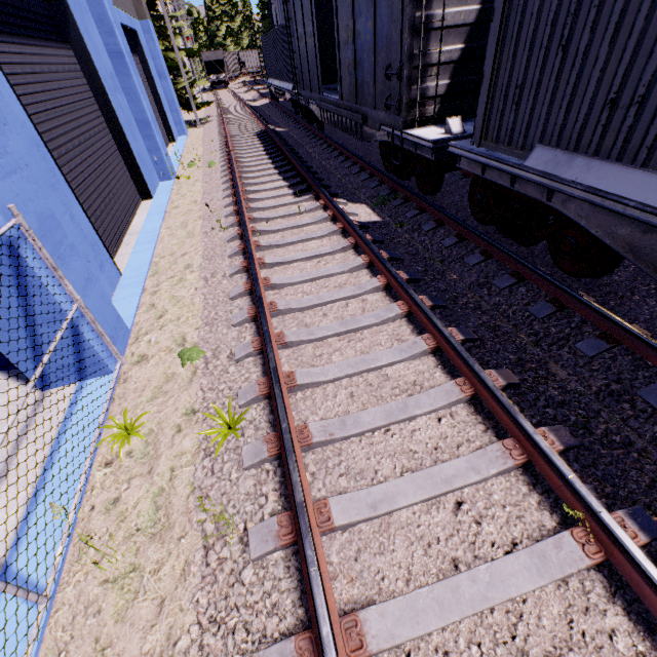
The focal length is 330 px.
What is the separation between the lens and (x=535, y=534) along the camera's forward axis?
8.38 feet

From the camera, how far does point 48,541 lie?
2.92 m

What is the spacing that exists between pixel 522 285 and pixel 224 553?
5.07m

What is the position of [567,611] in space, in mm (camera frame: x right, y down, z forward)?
(1608, 1905, 2213)

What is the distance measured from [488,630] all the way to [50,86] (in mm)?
10346

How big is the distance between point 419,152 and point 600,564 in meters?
7.06

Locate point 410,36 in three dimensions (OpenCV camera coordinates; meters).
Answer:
(1.50, -5.37, 6.04)

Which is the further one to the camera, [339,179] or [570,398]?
[339,179]

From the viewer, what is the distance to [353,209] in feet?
26.2

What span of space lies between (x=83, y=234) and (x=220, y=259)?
2.26 meters

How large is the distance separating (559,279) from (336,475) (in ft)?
14.5

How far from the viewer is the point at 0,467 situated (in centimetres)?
354

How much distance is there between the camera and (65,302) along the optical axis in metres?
3.78

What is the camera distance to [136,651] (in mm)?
2344

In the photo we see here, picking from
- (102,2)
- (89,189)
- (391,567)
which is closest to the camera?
(391,567)

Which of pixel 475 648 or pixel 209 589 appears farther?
pixel 209 589

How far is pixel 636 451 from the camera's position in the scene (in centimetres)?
305

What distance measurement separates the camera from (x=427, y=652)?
212 cm

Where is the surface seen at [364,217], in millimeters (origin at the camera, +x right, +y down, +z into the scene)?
(848, -2592, 7645)

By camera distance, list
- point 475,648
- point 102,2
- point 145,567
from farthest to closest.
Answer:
point 102,2, point 145,567, point 475,648

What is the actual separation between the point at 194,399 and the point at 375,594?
2805 millimetres

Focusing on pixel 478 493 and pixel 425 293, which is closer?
pixel 478 493

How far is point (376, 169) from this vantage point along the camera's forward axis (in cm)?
955
